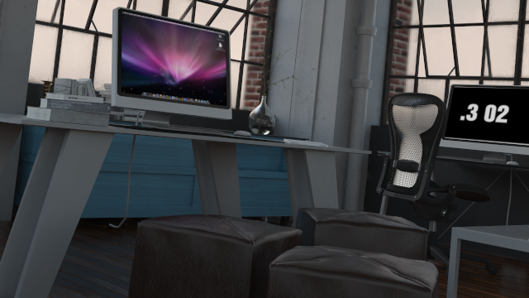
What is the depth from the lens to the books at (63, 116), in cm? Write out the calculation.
Opposite edges: (27, 112), (109, 120)
Real size parallel to the image plane: about 34.1 cm
Size in the image = sqrt((109 - 27)^2 + (120 - 112)^2) = 82 px
Focal length: about 730 px
Distance from the camera = focal length * real size / size in the image = 730 * 34.1 / 82 = 303.6 cm
